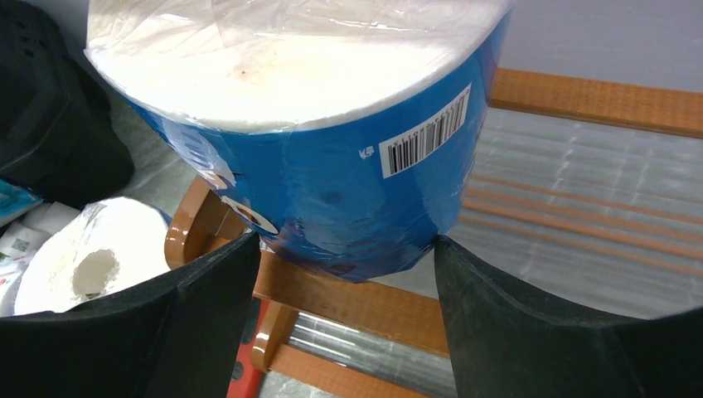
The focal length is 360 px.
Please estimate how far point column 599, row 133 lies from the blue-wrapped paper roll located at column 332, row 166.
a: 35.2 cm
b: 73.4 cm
a: 35.2 cm
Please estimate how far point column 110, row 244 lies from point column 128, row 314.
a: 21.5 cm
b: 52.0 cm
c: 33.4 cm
a: 21.5 cm
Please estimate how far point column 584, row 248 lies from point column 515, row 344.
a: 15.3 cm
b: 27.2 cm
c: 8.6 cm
b: 27.2 cm
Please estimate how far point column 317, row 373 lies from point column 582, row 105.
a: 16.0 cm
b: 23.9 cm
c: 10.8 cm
b: 23.9 cm
